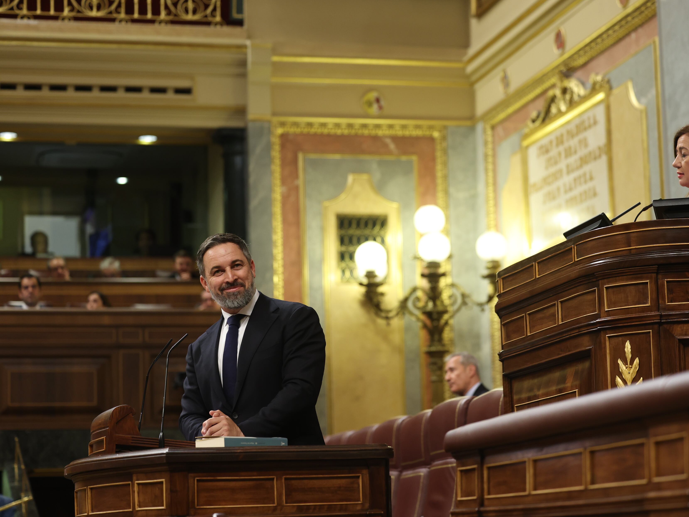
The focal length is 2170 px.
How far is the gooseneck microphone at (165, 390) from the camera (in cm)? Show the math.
Opposite edges: (184, 335), (159, 448)
Actual span across the line of sight ~ 33.0 cm
Span in the image = sqrt((184 - 159)**2 + (448 - 335)**2) = 116 px
Depth = focal length * actual span / span in the image = 2170 * 33.0 / 116 = 617.3 cm
